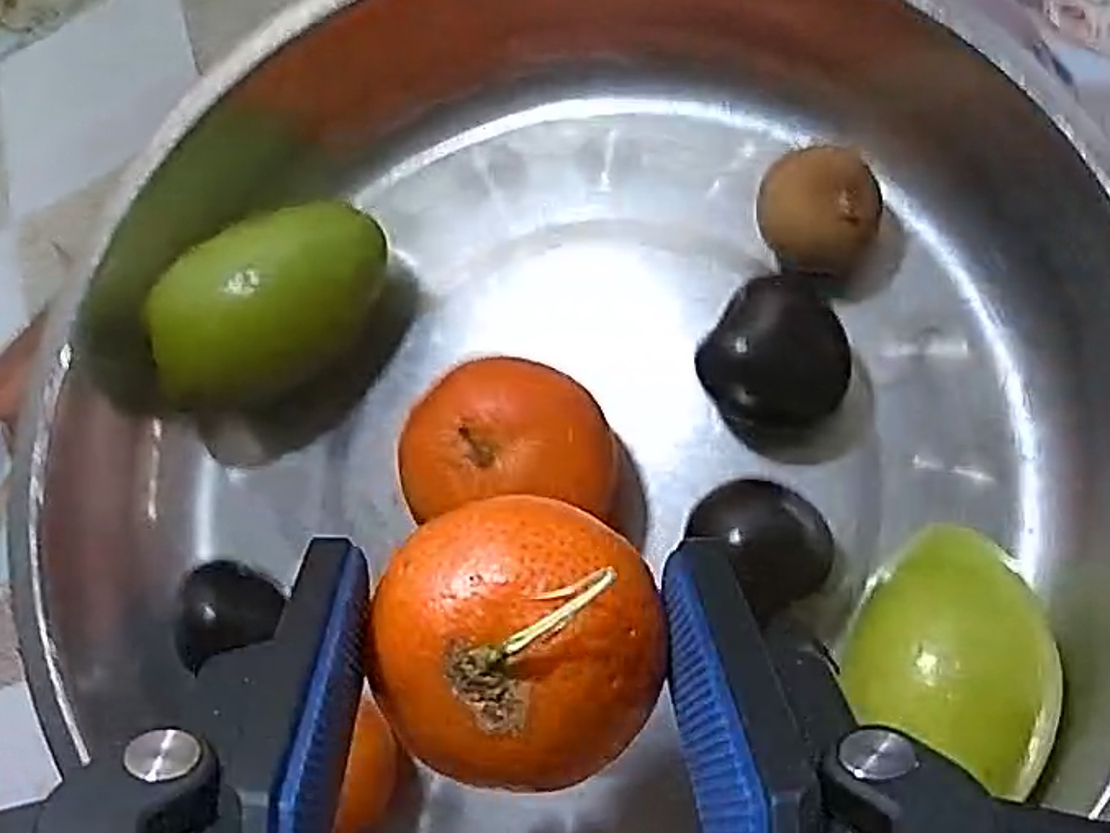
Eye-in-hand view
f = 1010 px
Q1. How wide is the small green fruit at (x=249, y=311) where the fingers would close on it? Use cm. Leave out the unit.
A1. 3.5

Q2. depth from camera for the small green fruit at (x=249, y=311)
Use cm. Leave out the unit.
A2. 19.6

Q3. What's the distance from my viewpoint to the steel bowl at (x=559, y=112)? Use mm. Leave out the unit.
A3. 225

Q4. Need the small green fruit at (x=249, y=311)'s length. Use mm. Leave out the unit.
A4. 54

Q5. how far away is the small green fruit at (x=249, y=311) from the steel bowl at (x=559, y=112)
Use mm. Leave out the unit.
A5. 83

